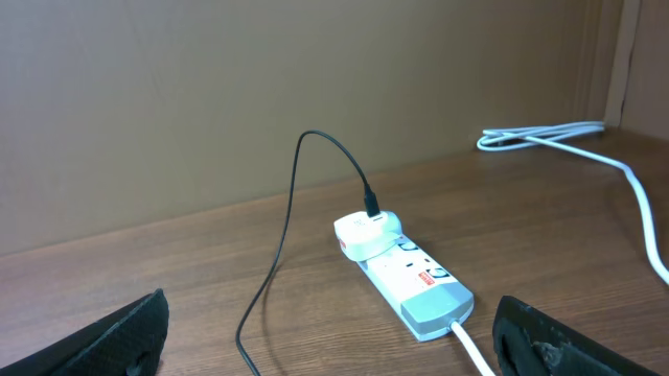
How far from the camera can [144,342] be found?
0.273 ft

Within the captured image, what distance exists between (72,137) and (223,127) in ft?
0.837

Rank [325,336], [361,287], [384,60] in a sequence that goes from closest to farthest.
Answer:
[325,336]
[361,287]
[384,60]

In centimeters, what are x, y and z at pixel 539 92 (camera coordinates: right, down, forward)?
(37.9, -17.2, 61.1)

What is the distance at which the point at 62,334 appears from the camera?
402mm

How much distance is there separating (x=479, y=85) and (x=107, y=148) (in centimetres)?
66.3

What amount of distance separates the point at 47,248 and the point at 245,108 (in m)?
0.472

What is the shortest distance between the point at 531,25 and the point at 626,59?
176 millimetres

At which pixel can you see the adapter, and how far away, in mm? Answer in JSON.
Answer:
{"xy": [365, 234], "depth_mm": 365}

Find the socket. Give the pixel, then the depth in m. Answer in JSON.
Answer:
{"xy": [416, 287], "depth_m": 0.316}

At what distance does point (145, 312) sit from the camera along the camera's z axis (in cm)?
8.4

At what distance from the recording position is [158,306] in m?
0.090

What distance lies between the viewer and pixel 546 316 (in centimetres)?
7.7

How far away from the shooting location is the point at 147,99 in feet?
1.835

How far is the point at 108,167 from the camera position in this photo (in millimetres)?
600

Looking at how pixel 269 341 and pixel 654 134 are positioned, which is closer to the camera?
pixel 269 341

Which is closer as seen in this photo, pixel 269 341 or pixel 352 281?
pixel 269 341

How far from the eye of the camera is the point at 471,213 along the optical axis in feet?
1.485

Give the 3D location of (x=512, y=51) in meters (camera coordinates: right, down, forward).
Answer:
(0.312, -0.233, 0.578)
